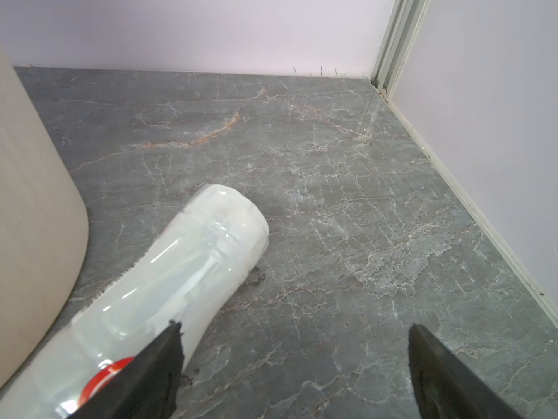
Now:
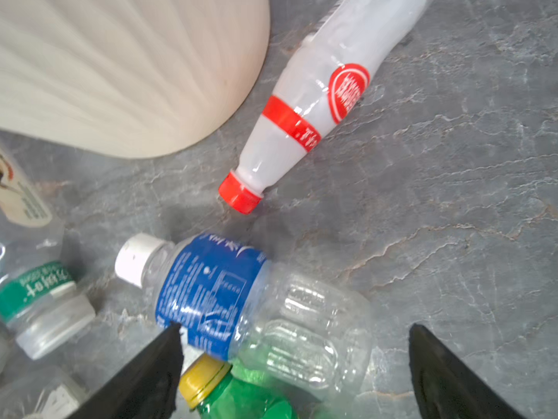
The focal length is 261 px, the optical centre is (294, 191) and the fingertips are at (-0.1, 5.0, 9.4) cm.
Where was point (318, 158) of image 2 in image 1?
out of view
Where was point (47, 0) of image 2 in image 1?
out of view
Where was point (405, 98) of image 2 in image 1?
[259, 361]
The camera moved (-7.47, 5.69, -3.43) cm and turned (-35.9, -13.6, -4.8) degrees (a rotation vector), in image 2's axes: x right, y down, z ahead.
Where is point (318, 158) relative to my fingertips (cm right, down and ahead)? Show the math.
Match in image 1: out of view, so can't triangulate
Depth by eye ≈ 21.4 cm
Right of the camera ≈ 1.9 cm
Down from the camera ≈ -2.5 cm
Offset = (right, down, depth) − fingertips = (1.9, -2.5, 21.4) − (-0.1, 5.0, 9.4) = (2.0, -7.5, 12.0) cm
Between the fingers? no
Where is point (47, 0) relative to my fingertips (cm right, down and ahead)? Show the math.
Match in image 1: out of view, so can't triangulate
Depth by eye ≈ 7.8 cm
Right of the camera ≈ -7.5 cm
Down from the camera ≈ -5.4 cm
Offset = (right, down, depth) − fingertips = (-7.5, -5.4, 7.8) − (-0.1, 5.0, 9.4) = (-7.4, -10.4, -1.6) cm
Between the fingers? no
